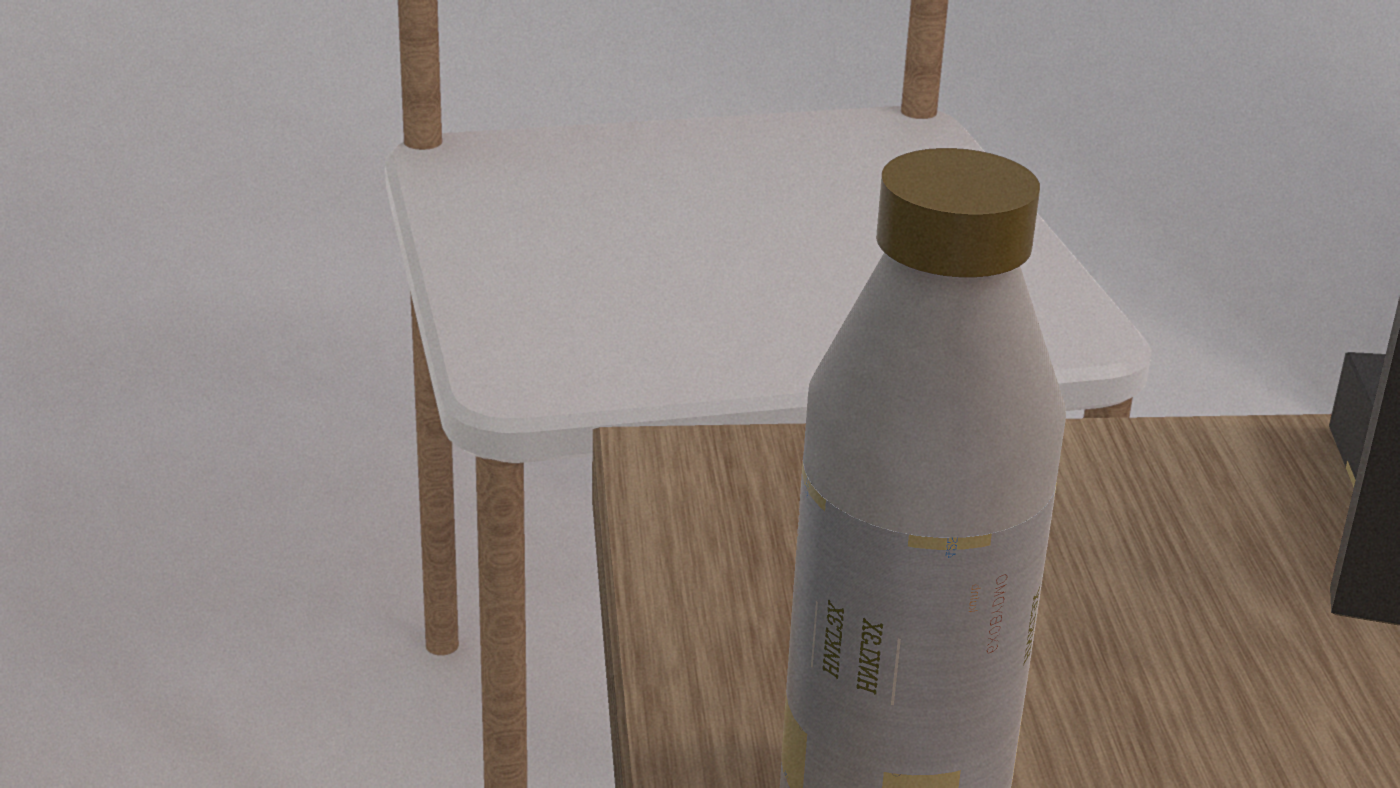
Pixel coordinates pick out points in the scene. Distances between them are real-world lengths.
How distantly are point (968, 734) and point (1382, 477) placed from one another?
0.112 meters

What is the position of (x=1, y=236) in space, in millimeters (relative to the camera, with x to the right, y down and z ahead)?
(-806, -182, 2330)

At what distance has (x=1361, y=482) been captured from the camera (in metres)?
0.349

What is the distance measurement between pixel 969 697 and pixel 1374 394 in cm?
22.6

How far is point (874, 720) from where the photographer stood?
16.47 inches

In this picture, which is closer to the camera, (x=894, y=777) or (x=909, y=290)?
(x=909, y=290)

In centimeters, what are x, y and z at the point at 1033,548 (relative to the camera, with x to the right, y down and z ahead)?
(6.7, 3.1, 40.6)

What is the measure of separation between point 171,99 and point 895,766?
2.435m

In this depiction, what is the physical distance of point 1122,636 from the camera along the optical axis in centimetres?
52.4

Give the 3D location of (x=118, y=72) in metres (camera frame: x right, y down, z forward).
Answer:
(-0.797, -0.440, 2.767)

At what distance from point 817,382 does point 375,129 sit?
2.297 metres

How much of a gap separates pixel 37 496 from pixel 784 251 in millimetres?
880

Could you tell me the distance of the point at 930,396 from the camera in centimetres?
38.3

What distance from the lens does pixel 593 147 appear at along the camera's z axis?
1.473 m

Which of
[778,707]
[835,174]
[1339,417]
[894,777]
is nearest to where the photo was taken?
[894,777]

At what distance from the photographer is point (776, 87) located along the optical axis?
9.197ft

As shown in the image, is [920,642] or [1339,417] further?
[1339,417]

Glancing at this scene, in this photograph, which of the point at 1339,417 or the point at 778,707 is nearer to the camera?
the point at 778,707

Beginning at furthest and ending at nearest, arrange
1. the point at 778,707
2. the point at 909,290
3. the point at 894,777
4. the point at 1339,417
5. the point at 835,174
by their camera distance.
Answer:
the point at 835,174
the point at 1339,417
the point at 778,707
the point at 894,777
the point at 909,290

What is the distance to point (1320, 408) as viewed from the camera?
2.096 meters

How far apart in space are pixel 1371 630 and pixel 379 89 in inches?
92.47

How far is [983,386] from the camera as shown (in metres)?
0.383

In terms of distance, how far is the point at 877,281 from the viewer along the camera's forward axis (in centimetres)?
39.1
